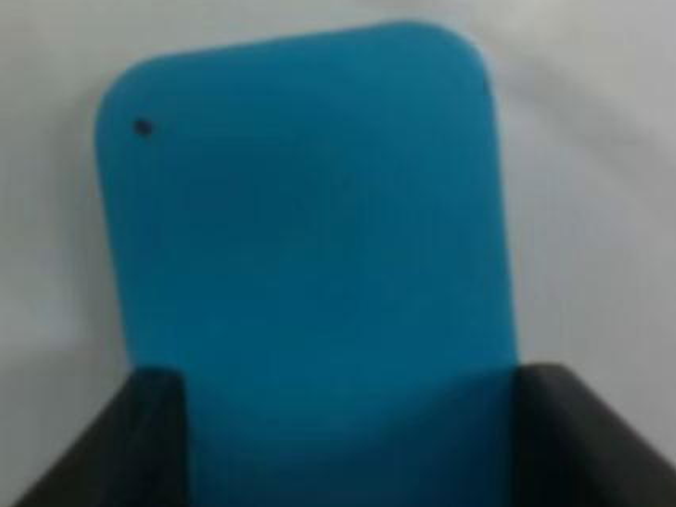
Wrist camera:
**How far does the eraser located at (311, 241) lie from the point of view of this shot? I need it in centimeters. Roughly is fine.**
12 centimeters

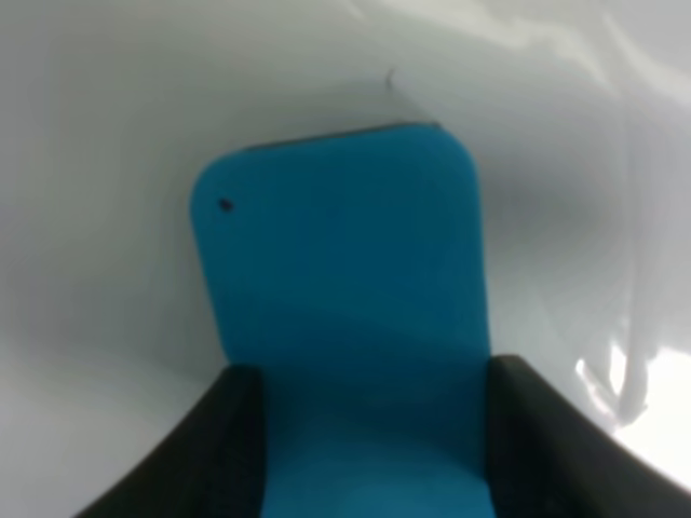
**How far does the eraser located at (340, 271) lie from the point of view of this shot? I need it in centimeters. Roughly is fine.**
11 centimeters

